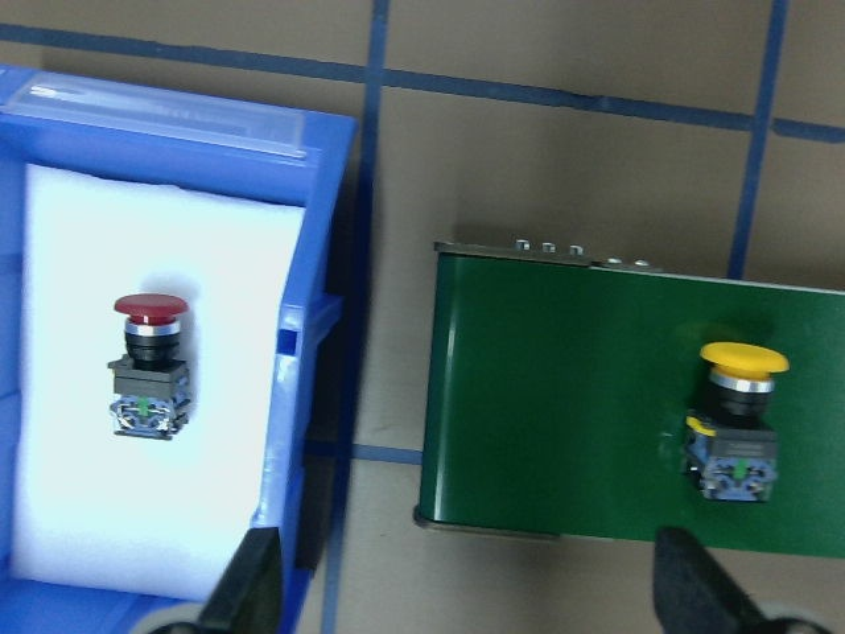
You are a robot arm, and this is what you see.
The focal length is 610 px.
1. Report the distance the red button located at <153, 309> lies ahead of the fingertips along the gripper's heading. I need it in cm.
~17.5 centimeters
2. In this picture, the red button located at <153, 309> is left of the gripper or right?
Left
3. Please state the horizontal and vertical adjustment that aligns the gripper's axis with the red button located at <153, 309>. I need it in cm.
16.0 centimeters left and 4.3 centimeters up
